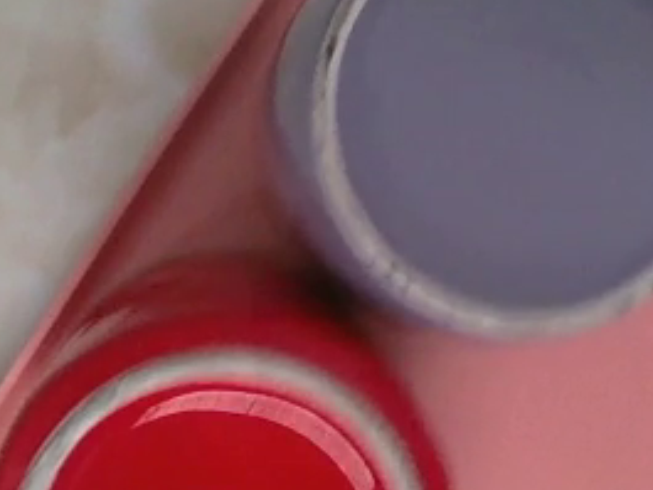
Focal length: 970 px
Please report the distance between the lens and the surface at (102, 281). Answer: ~240 mm
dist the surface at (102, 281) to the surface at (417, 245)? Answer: ~107 mm
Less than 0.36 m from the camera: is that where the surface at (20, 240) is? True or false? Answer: true
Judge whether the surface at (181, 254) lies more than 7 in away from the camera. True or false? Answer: true
